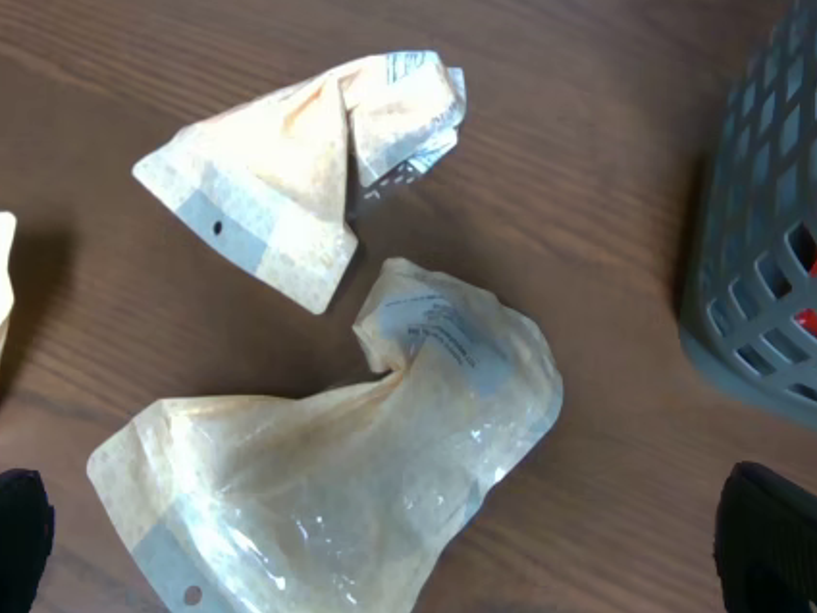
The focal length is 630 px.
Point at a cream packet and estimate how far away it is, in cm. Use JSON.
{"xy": [288, 504], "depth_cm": 26.0}
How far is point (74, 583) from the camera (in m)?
0.28
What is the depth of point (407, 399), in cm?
26.9
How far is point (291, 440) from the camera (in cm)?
26.1
